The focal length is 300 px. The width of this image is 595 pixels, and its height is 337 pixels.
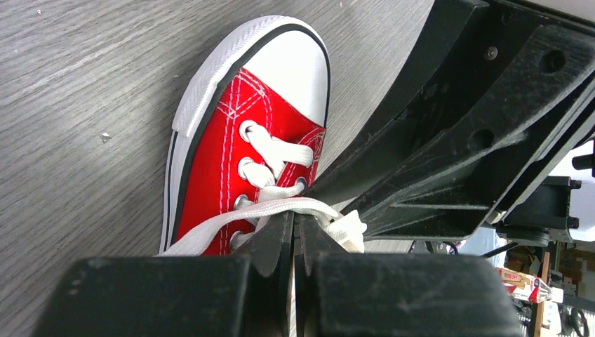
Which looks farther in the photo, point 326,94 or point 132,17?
point 326,94

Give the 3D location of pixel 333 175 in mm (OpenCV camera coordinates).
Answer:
(18, 3, 153)

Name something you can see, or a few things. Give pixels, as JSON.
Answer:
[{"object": "white lace", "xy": [342, 228]}]

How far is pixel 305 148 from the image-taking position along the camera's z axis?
6.22 inches

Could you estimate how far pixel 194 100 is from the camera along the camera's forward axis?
134 millimetres

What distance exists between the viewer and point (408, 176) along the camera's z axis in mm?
127

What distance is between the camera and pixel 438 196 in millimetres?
142

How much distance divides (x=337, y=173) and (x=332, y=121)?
0.10 m

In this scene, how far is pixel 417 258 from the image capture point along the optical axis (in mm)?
34

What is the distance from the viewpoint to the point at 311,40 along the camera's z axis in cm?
15.6

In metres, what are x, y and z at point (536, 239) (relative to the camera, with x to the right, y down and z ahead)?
(0.296, 0.086, 0.371)

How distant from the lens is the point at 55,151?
0.12 meters

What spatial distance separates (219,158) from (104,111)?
0.06 m

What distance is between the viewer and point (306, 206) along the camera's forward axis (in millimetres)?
120

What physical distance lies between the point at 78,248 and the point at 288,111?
11.0 cm

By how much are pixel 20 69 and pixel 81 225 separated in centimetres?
6.3

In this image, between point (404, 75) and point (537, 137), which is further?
point (404, 75)

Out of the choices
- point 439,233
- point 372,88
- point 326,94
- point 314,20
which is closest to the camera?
point 439,233
